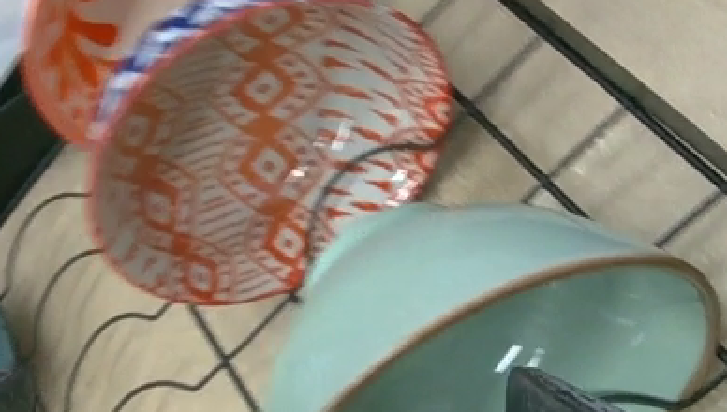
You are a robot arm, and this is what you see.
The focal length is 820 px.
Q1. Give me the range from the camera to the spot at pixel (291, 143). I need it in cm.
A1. Maybe 29.4 centimetres.

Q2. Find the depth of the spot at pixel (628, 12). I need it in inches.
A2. It's roughly 10.7 inches from the lens.

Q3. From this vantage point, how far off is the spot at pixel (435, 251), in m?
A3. Estimated at 0.174 metres.

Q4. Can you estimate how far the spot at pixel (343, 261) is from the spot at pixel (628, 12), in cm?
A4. The distance is about 14.1 centimetres.

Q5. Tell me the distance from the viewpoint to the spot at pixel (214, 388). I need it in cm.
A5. Around 29.7 centimetres.

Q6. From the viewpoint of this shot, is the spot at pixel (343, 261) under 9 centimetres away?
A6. No

